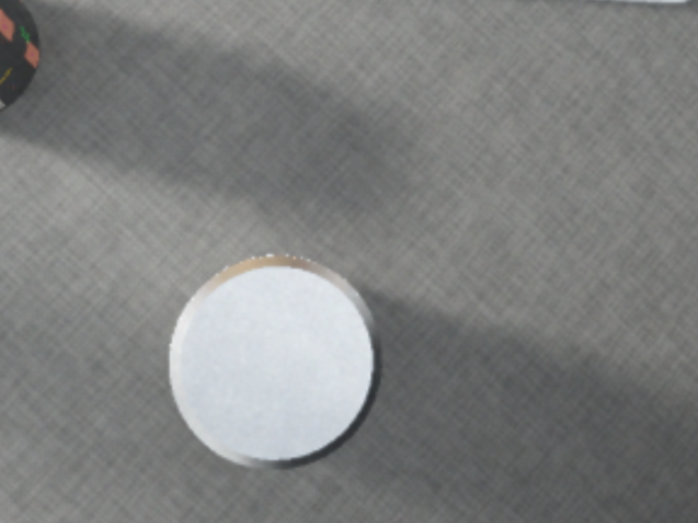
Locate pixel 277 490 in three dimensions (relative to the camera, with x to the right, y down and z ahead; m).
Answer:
(-0.030, 0.097, 0.552)

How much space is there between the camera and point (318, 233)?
555 mm

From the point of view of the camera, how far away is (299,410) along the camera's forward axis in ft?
1.45

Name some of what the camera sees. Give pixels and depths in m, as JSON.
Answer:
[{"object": "can", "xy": [275, 361], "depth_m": 0.443}]

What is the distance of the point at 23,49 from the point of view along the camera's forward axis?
50.7cm

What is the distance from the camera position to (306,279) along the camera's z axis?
17.49 inches

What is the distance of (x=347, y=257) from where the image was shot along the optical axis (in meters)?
0.56

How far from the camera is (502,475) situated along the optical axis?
1.833 ft

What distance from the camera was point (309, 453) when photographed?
0.44 metres

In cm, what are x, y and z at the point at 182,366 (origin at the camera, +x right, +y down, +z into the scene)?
(-5.7, 3.6, 44.1)

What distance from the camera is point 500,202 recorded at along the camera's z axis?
0.56m
